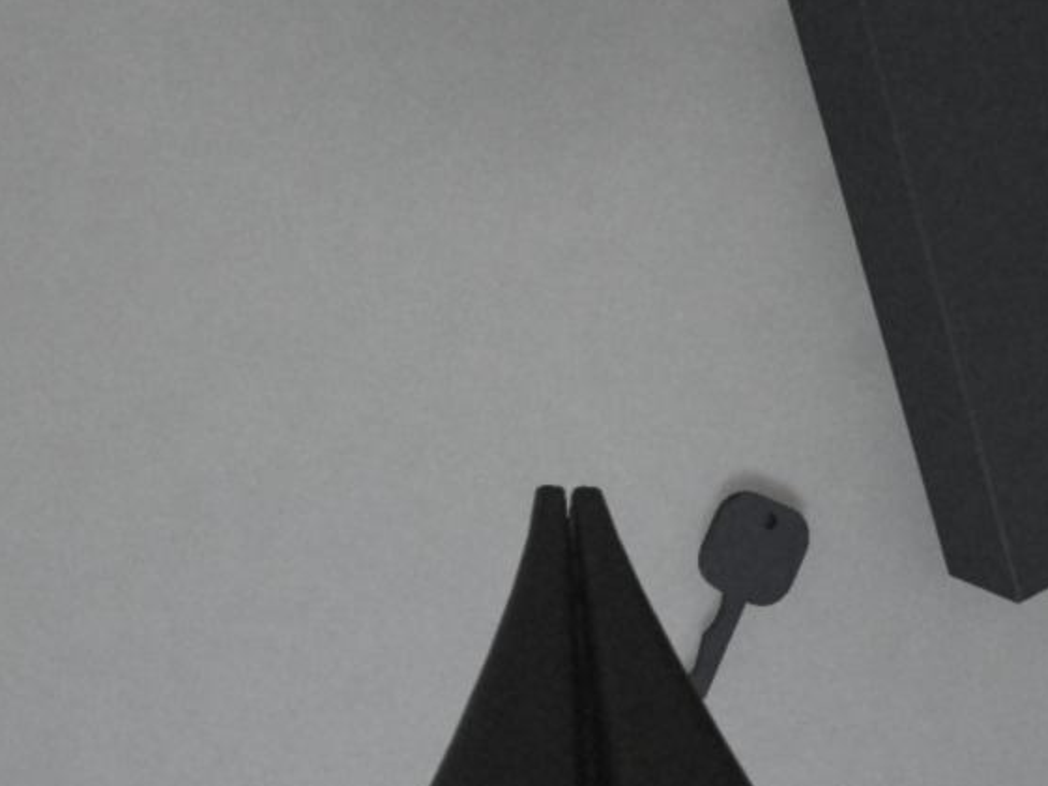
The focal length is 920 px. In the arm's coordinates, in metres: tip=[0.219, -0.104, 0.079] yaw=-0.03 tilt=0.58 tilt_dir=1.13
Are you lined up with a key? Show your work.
Key: pixel (745, 567)
Going straight down, the gripper lands at: (456, 438)
Offset right in the picture: about 0.073 m
Offset up in the picture: about -0.032 m
Picture right, in the arm's axes = (cos(yaw), sin(yaw)) = (cos(-0.03), sin(-0.03)) = (1.000, -0.030)
Picture up, in the arm's axes = (-sin(yaw), cos(yaw)) = (0.030, 1.000)
Move = offset right * picture right + offset up * picture up = 0.073 * (1.000, -0.030) + (-0.032) * (0.030, 1.000) = (0.072, -0.034) m
New position = tip + move = (0.219, -0.104) + (0.072, -0.034) = (0.291, -0.138) m
Distance to move = sqrt(0.072^2 + (-0.034)^2) = 0.080 m
Lined up (within 0.02 m)? 0.080 >= 0.02, so no
